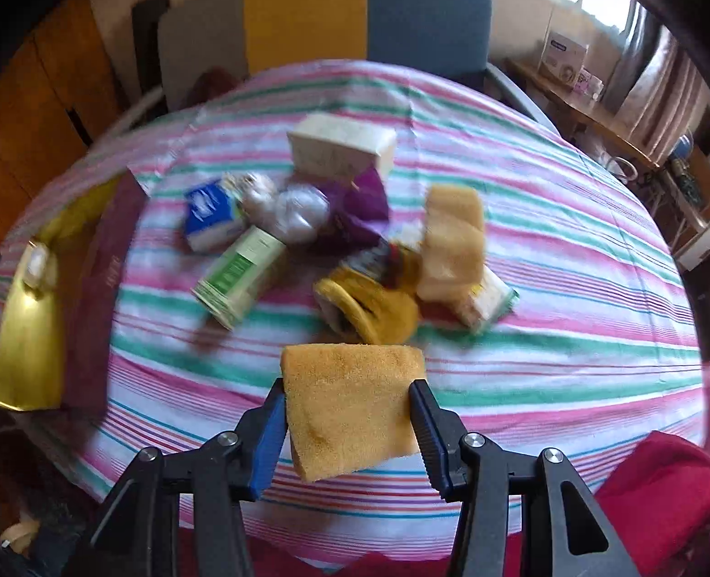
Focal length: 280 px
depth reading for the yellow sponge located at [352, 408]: 10.4 centimetres
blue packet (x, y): [211, 214]
